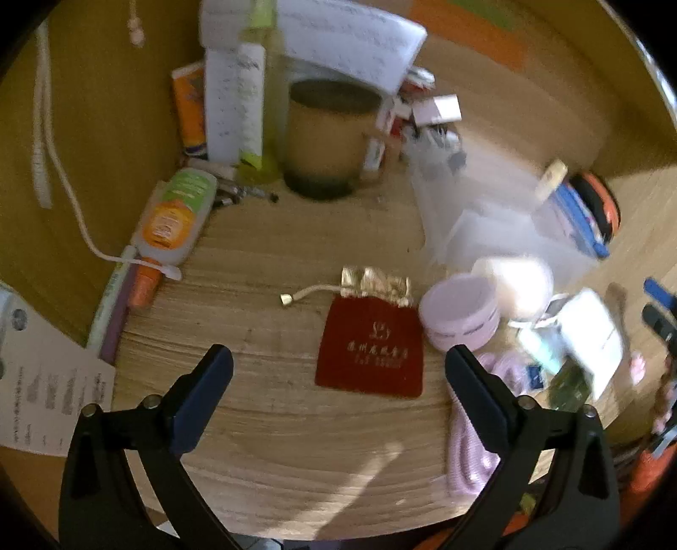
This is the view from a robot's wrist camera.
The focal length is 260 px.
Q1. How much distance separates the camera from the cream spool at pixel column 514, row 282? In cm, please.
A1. 18.3 cm

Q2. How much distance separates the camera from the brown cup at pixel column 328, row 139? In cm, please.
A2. 20.6 cm

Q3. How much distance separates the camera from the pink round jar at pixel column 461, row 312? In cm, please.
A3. 16.4 cm

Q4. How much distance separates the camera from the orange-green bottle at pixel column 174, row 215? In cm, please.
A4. 19.1 cm

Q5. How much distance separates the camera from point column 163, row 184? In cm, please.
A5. 21.2 cm

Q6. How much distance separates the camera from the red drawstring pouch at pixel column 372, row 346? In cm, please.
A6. 18.0 cm

